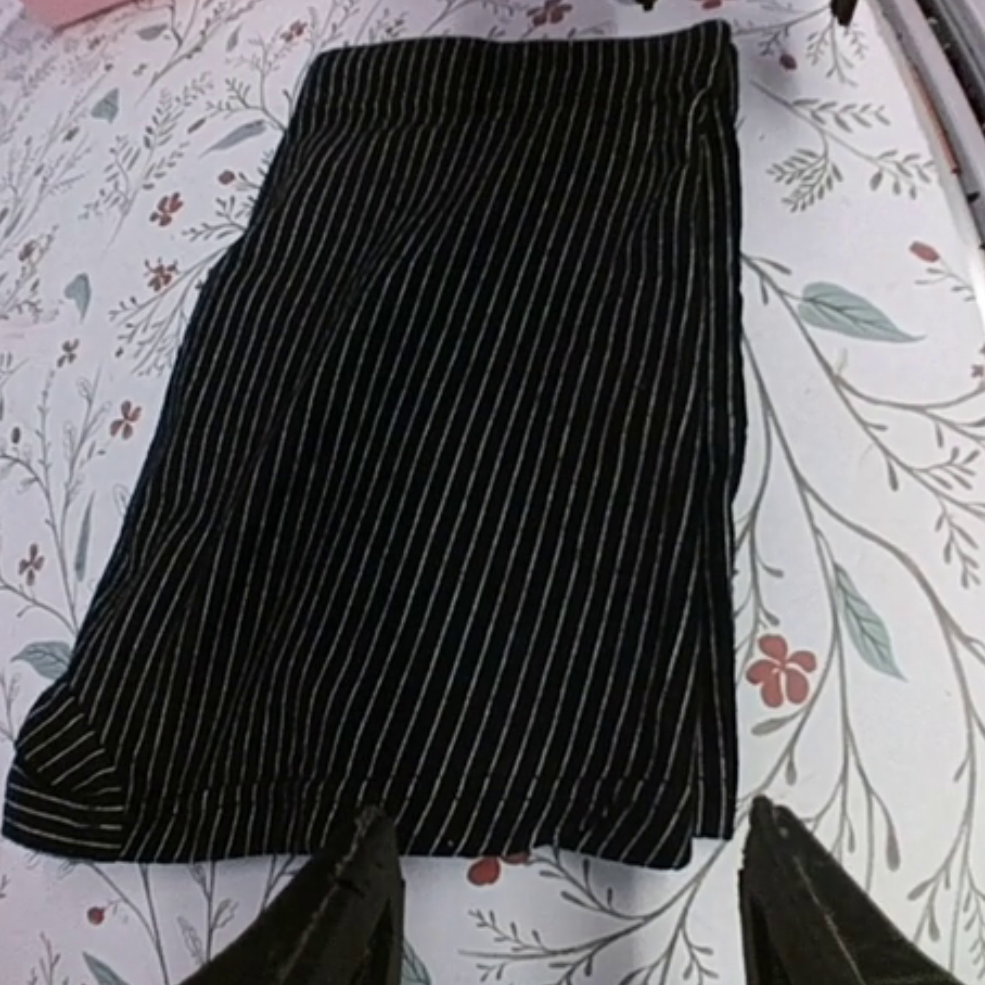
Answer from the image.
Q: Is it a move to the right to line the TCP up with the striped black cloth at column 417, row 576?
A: Nope.
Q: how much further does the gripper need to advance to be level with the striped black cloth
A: Roughly 3.2 inches ahead of the tips.
